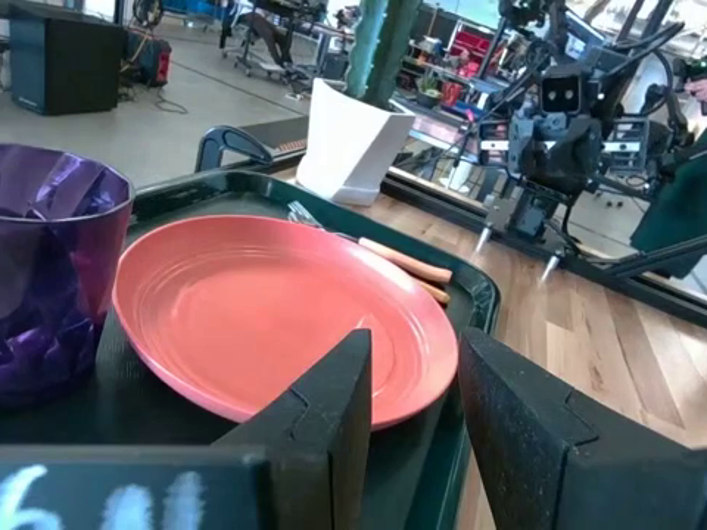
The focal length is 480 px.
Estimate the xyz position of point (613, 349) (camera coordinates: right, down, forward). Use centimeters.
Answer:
(29.1, 9.5, 51.7)

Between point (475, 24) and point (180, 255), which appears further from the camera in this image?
point (475, 24)

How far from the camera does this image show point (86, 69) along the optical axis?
10.525ft

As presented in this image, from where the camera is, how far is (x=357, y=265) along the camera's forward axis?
17.79 inches

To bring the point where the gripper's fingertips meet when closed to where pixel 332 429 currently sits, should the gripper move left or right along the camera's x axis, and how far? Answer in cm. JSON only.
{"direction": "left", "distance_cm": 1.8}

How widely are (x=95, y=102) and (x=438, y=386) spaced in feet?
12.28

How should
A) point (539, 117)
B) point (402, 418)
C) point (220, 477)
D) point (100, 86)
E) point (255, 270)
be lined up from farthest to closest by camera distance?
point (100, 86) → point (539, 117) → point (255, 270) → point (402, 418) → point (220, 477)

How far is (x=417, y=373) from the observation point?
34.9cm

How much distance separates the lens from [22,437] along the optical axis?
23.9 centimetres

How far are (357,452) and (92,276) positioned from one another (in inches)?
8.03

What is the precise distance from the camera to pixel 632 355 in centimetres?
52.0

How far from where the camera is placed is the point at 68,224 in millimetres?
207

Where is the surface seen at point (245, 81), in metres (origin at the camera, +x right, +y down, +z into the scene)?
(-1.202, -2.046, 5.391)

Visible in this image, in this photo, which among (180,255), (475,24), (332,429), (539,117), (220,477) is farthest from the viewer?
(475,24)

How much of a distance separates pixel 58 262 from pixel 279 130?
4.13 m

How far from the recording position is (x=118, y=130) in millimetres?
3175

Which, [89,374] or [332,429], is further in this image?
[89,374]

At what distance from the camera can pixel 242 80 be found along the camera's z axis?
540.4 centimetres

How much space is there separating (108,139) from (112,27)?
87.2 centimetres

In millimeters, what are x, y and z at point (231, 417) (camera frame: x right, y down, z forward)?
(-62, 78, 245)

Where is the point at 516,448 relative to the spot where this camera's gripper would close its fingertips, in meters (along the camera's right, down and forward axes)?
(0.010, 0.009, -0.036)

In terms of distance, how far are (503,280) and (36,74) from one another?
3.39 meters

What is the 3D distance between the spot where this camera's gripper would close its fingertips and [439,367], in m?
0.24

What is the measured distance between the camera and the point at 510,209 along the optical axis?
0.76m

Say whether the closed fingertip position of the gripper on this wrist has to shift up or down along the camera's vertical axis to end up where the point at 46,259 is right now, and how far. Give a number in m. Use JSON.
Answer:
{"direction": "up", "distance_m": 0.022}

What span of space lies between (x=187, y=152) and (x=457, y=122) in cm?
211.2

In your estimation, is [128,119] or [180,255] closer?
[180,255]
